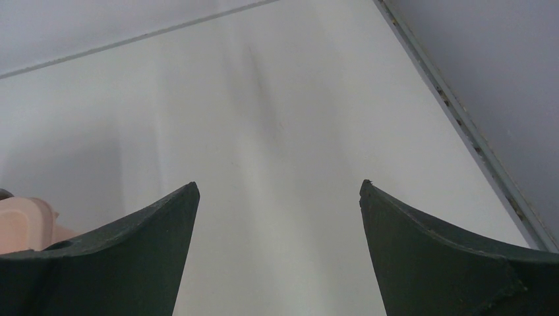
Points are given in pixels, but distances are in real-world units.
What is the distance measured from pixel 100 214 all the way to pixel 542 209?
54.3 centimetres

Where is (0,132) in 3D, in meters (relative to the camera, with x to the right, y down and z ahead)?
(-0.434, -0.039, 0.436)

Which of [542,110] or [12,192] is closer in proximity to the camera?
[542,110]

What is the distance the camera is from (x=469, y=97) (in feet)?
1.324

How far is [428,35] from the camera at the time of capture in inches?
17.74

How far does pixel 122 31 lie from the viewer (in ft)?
1.621

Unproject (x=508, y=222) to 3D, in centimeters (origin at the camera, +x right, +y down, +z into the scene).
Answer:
(24.3, 6.9, 30.1)

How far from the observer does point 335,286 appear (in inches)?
11.56

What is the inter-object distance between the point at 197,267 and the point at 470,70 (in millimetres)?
434

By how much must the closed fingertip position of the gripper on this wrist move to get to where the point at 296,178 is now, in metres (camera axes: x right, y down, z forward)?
(0.019, 0.008, 0.201)

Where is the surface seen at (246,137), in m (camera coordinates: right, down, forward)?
(-0.048, -0.028, 0.383)

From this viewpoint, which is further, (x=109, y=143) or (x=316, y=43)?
(x=316, y=43)

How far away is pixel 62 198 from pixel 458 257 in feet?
1.491

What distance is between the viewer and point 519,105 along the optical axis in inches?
12.93

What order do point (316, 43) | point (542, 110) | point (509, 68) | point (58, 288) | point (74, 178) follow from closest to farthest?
point (58, 288) → point (542, 110) → point (509, 68) → point (74, 178) → point (316, 43)

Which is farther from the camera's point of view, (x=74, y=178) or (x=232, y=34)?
(x=232, y=34)

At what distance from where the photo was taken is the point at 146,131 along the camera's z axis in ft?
1.331

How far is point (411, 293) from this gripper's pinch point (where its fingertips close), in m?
0.078

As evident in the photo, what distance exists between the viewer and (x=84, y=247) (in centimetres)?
7.0

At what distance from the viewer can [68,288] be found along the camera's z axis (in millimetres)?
59

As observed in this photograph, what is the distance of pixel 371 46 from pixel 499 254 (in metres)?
0.426

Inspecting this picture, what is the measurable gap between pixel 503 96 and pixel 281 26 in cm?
33.3

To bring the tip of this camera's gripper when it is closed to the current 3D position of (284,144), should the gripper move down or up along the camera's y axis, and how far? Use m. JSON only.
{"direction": "up", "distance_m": 0.035}

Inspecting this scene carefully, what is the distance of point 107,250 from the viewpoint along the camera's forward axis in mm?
72

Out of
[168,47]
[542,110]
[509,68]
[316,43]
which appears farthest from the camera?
[168,47]

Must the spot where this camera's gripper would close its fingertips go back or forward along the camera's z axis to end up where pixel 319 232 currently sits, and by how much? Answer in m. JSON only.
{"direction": "forward", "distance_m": 0.170}

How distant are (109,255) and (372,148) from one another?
327mm
